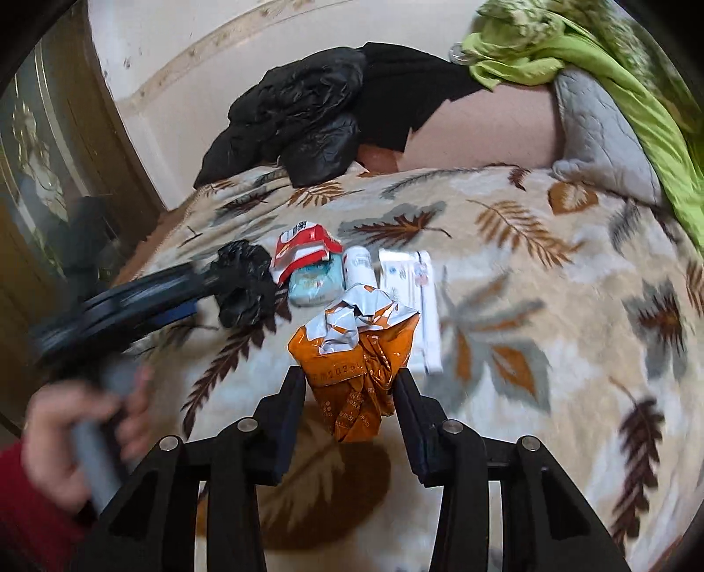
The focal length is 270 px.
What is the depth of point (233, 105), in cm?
54.3
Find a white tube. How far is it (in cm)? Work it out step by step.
Pixel: (361, 268)
Endpoints: (342, 268), (372, 266)
Apparent size = √((372 − 342)² + (268 − 266)²) = 30 px
True size ≈ 2.8 cm
Depth = focal length × true size / apparent size = 270 × 2.8 / 30 = 25.2 cm
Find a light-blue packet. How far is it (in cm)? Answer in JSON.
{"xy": [314, 281], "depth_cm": 26.3}
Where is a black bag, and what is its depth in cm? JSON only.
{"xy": [244, 281], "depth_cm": 22.2}
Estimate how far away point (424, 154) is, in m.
0.482
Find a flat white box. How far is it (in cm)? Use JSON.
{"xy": [418, 299], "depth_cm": 22.6}
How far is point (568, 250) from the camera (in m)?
0.236
